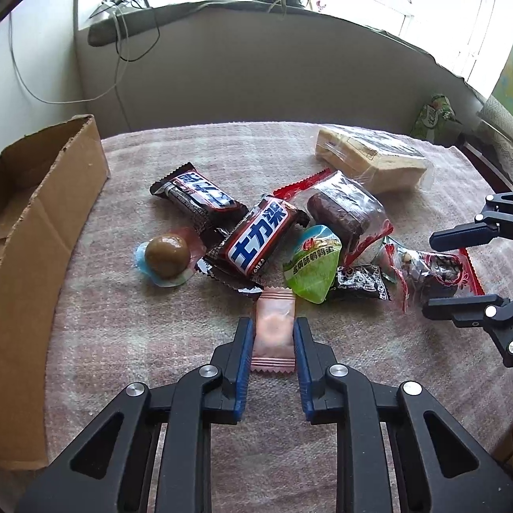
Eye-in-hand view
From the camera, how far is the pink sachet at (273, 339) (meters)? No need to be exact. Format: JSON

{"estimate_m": 0.12}

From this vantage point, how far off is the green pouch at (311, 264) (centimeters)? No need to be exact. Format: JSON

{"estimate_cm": 14}

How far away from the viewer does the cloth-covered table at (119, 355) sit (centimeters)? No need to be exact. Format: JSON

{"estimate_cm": 11}

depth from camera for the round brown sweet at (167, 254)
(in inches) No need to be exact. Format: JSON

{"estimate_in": 5}

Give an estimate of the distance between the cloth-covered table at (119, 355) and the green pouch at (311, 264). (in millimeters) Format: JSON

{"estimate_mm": 120}

